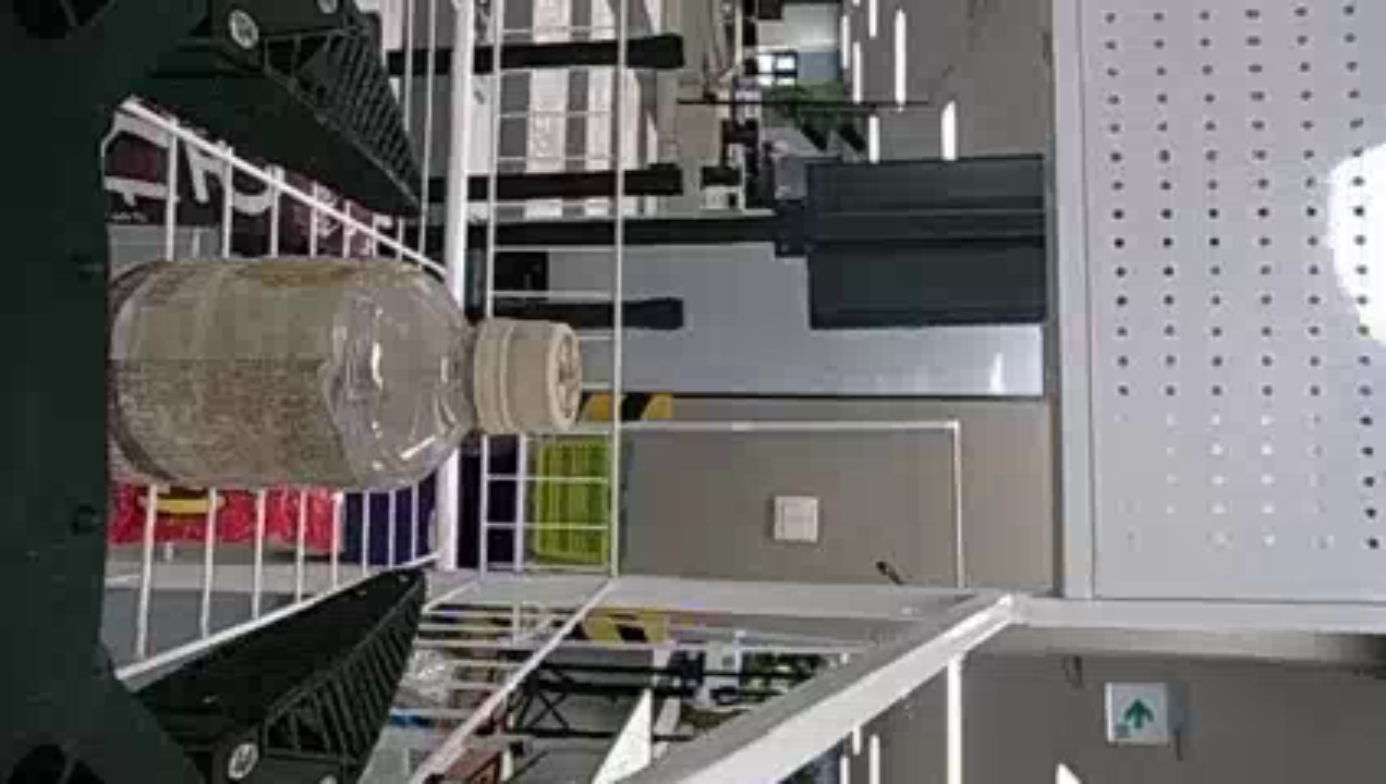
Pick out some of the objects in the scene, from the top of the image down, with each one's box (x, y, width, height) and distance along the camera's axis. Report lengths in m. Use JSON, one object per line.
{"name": "white perforated metal panel", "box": [1059, 0, 327, 601], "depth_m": 0.379}
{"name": "green exit sign", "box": [1105, 683, 72, 62], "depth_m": 2.631}

